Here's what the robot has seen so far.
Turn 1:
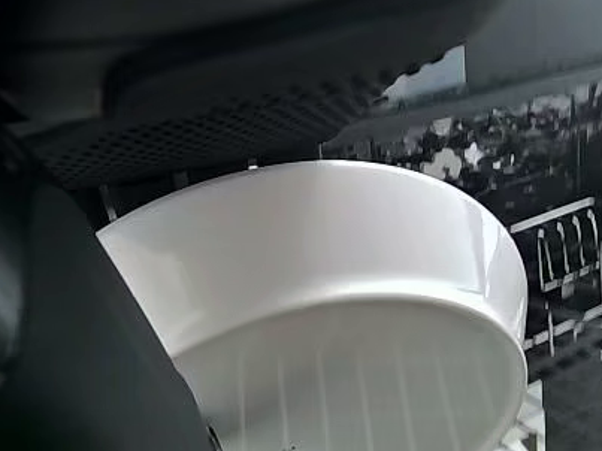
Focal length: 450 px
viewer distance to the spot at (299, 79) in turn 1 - 76 mm
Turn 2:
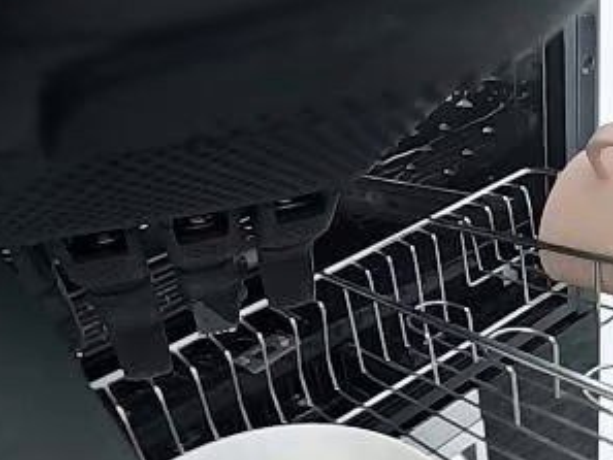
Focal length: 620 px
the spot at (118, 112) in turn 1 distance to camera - 61 mm
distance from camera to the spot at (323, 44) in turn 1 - 63 mm
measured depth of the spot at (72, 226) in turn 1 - 60 mm
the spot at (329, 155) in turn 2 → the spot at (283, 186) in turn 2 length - 8 mm
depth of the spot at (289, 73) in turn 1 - 72 mm
